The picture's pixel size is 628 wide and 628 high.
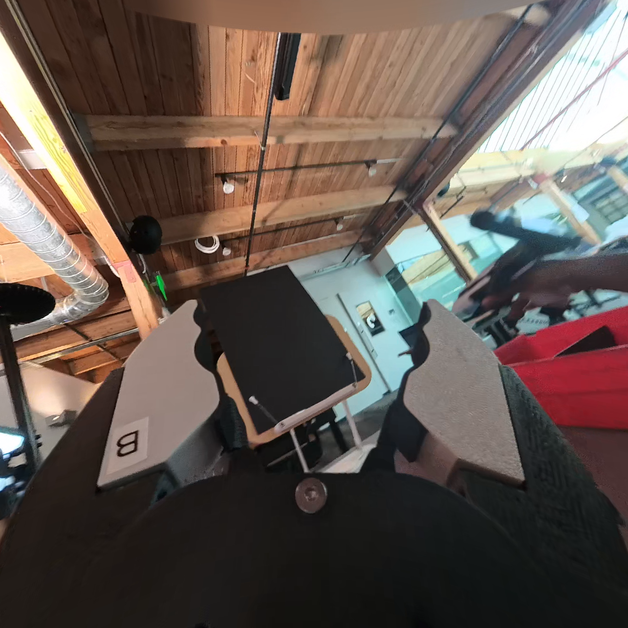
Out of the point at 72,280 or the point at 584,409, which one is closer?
the point at 584,409

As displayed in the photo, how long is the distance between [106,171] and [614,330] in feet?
11.236

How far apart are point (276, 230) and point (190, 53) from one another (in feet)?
8.628

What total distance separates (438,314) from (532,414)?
0.047 m

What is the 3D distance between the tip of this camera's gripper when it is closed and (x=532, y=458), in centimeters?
10.7

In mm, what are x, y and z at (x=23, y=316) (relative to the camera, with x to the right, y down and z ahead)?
(-1484, 11, 1347)

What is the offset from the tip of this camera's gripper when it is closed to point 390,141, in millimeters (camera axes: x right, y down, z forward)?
(1109, -2493, 3678)

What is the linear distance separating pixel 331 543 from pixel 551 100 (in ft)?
21.856

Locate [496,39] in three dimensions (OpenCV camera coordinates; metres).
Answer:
(2.126, -3.197, 3.071)

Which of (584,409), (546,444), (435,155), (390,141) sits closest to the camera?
(546,444)

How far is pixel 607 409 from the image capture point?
31.7 cm

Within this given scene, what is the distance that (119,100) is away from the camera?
6.650 ft

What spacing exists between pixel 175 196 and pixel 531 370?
139.82 inches

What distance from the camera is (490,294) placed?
405 mm

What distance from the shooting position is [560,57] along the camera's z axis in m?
2.972

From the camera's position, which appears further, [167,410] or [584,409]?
[584,409]

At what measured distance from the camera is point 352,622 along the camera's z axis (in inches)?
1.43

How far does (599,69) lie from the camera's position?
3.900 m

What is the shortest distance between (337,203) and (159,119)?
8.660ft

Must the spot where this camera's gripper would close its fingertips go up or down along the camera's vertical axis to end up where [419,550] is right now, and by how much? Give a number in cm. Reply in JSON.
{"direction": "down", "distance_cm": 4.8}

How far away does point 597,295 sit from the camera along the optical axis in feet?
12.980

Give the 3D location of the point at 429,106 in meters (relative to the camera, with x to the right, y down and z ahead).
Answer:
(1.556, -2.796, 3.556)

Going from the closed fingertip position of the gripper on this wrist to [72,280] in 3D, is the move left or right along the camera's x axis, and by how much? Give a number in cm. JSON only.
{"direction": "left", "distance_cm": 216.9}

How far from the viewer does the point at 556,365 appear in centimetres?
34.3

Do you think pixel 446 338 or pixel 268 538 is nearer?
pixel 268 538

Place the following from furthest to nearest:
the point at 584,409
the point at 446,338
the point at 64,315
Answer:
the point at 64,315 > the point at 584,409 > the point at 446,338

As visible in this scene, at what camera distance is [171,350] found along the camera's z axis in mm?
89
